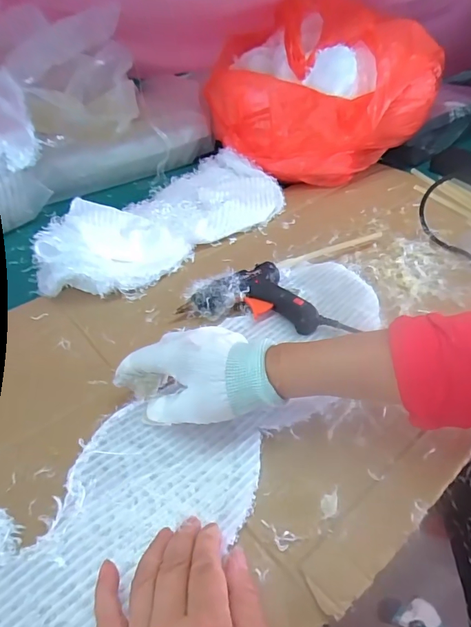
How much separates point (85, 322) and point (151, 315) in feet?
0.221

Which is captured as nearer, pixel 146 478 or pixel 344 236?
pixel 146 478

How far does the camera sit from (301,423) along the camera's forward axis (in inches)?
13.50

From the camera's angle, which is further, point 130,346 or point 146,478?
point 130,346

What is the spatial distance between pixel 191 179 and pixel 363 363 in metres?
0.455

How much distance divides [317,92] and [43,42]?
1.249 ft

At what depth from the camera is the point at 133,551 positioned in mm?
278

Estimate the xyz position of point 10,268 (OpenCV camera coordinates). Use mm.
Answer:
(-279, -56, 523)

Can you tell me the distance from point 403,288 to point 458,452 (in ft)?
0.652

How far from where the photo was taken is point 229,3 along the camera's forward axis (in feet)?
2.242

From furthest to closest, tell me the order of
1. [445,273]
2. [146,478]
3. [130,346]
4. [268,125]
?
1. [268,125]
2. [445,273]
3. [130,346]
4. [146,478]

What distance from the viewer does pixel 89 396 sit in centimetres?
37.1

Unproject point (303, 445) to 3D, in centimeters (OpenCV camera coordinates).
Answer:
(5.3, 10.4, 33.3)

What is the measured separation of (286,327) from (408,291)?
0.150 meters

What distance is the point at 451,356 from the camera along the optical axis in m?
0.265

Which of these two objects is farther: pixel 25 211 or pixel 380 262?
pixel 25 211

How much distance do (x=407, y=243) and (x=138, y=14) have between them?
21.50 inches

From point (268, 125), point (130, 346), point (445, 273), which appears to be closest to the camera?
point (130, 346)

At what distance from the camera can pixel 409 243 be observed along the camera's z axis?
53.0 cm

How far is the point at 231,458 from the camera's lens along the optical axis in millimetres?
323

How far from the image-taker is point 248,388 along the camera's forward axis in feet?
0.978

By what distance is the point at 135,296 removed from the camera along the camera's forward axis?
468mm

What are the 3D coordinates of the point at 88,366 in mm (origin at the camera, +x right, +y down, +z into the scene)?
(-137, 50, 395)
